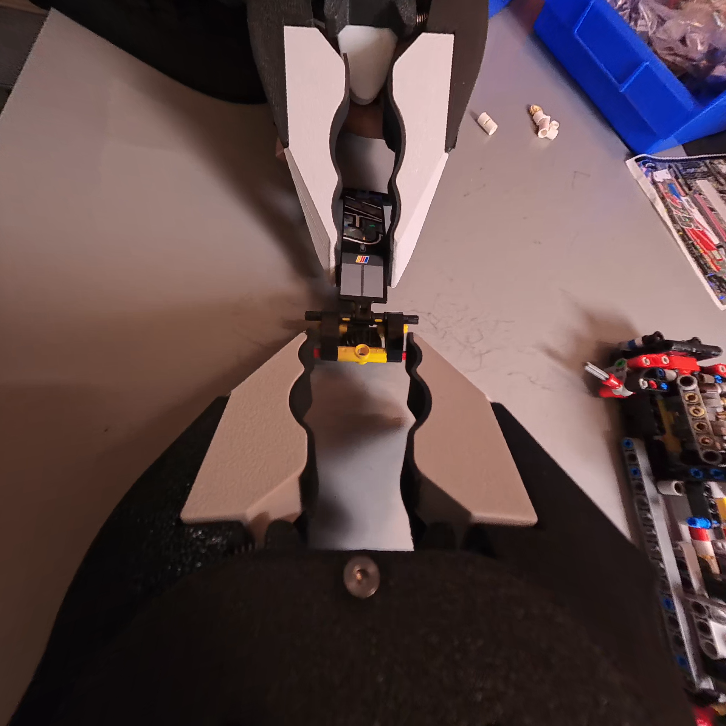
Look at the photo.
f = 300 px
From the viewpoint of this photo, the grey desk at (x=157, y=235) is 16 centimetres away.
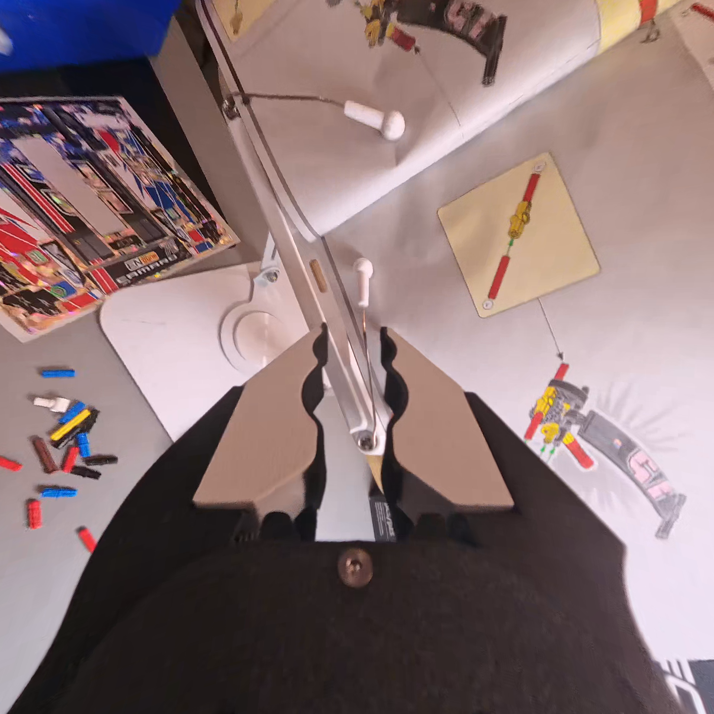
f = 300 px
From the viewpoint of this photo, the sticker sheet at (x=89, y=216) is 24 centimetres away.
